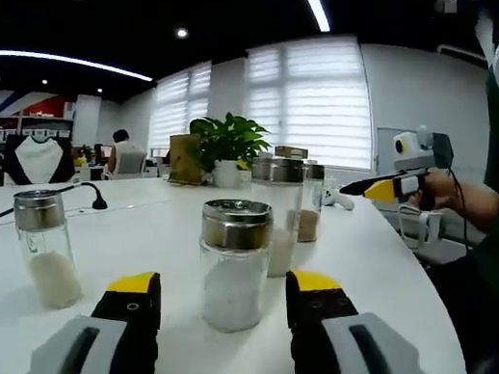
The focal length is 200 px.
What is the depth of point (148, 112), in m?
4.056
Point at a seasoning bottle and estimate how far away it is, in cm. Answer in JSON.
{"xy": [277, 176], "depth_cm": 18.1}
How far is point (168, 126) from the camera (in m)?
3.686
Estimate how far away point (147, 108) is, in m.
4.081
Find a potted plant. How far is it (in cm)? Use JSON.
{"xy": [230, 143], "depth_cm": 89.0}
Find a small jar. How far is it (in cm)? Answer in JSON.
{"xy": [236, 226], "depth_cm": 10.3}
